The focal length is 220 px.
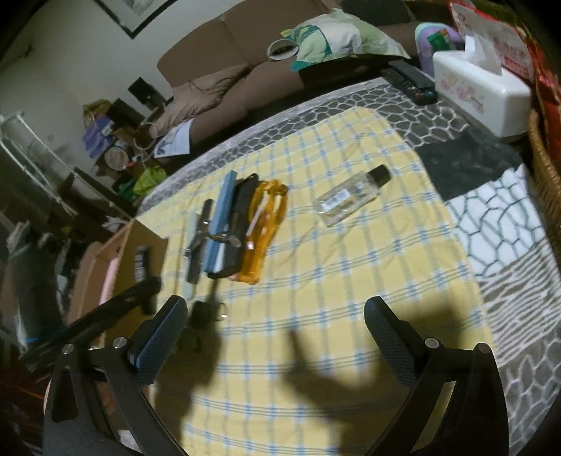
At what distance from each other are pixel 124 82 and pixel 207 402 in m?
2.12

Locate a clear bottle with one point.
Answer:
(350, 200)

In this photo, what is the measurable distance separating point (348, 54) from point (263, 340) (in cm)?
92.0

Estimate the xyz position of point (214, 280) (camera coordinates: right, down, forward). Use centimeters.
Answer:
(-8.4, 6.5, 28.5)

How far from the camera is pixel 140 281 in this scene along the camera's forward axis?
0.580 ft

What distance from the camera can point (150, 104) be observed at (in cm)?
134.8

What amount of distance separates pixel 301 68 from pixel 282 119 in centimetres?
40.0

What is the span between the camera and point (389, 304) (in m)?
0.16

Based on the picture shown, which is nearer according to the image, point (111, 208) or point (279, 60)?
point (279, 60)

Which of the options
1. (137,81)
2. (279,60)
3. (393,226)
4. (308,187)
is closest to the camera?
(393,226)

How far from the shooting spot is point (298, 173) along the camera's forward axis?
1.020ft

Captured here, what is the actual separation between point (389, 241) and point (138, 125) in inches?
80.92

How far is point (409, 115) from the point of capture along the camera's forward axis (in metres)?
0.26

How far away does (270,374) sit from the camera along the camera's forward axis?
18.1 centimetres

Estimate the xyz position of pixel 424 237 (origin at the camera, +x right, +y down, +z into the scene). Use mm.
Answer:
(144, 4, 174)

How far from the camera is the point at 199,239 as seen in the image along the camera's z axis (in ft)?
1.09

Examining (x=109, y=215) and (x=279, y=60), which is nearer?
(x=279, y=60)

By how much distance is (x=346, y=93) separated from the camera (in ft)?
1.26
